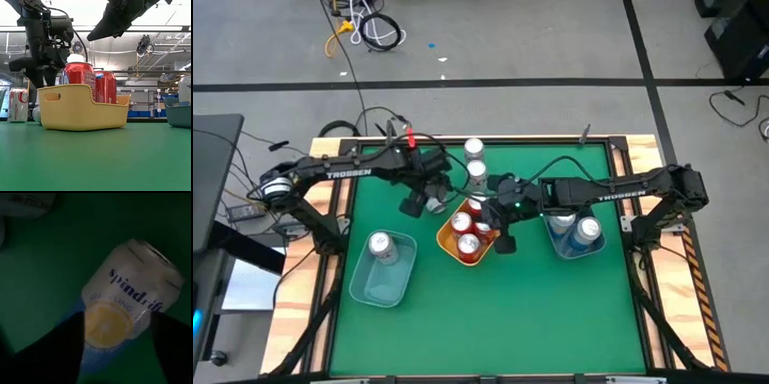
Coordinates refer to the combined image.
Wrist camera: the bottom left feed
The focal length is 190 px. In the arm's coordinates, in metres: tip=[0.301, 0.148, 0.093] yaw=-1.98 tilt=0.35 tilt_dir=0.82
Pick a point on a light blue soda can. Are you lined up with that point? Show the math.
Light blue soda can: at (135, 286)
Going straight down, the gripper lands at: (126, 305)
Offset right in the picture: about 0.006 m
Offset up in the picture: about 0.014 m
Picture right, in the arm's axes = (cos(yaw), sin(yaw)) = (cos(-1.98), sin(-1.98)) = (-0.398, -0.917)
Picture up, in the arm's axes = (-sin(yaw), cos(yaw)) = (0.917, -0.398)
Move = offset right * picture right + offset up * picture up = 0.006 * (-0.398, -0.917) + 0.014 * (0.917, -0.398) = (0.010, -0.011) m
Target = tip + move = (0.301, 0.148) + (0.010, -0.011) = (0.311, 0.137) m
Distance to move = sqrt(0.010^2 + (-0.011)^2) = 0.015 m
Lined up (within 0.02 m)? 0.015 < 0.02, so yes
